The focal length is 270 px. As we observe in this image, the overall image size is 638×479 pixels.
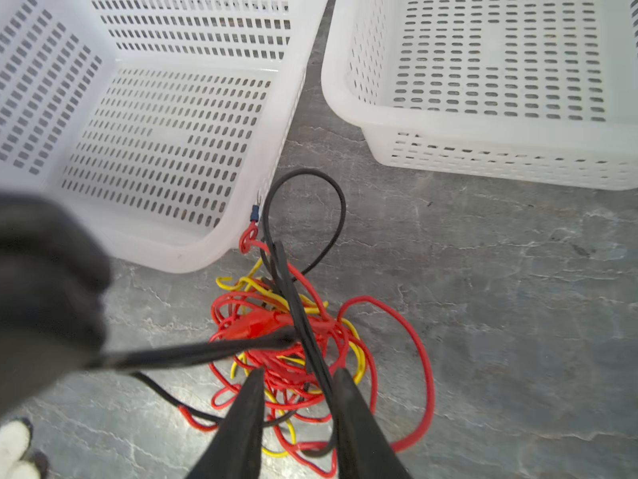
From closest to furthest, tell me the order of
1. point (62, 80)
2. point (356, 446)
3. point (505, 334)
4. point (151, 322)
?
point (356, 446) < point (505, 334) < point (151, 322) < point (62, 80)

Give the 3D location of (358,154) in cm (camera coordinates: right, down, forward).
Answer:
(3.7, -7.7, 26.0)

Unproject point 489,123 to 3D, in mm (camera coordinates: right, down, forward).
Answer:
(84, -54, 139)

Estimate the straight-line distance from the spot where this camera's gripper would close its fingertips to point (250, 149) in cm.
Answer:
11.6

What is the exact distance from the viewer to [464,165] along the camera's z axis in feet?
0.69

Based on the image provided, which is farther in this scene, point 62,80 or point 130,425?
point 62,80

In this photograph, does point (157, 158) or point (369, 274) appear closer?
point (369, 274)

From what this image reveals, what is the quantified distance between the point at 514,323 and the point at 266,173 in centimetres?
20.2

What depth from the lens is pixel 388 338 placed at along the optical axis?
0.21 meters

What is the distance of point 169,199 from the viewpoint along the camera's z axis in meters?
0.26

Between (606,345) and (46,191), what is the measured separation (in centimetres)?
53.3

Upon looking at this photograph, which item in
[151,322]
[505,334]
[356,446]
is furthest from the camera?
[151,322]

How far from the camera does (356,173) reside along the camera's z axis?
0.26m

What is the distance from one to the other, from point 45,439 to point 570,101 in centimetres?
52.8

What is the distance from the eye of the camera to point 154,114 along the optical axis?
29.8cm

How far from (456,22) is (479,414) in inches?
13.20

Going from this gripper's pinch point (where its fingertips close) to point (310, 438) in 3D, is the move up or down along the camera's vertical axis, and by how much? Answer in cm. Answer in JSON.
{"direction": "down", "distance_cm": 8.9}

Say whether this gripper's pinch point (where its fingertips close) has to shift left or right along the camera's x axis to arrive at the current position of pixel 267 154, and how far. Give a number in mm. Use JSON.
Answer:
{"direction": "left", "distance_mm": 21}

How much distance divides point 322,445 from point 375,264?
0.13 meters

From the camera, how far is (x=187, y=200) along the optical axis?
10.31 inches

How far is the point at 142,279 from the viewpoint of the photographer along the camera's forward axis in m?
0.25

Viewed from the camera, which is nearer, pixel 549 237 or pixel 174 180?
pixel 549 237

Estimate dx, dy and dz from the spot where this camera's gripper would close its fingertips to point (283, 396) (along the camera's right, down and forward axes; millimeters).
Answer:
(-18, 59, 102)

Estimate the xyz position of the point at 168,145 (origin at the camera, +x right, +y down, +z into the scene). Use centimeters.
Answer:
(-16.9, -9.9, 28.3)

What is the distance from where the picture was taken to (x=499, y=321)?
8.26 inches

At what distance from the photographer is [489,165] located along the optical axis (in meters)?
0.20

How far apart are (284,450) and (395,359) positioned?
10.4 centimetres
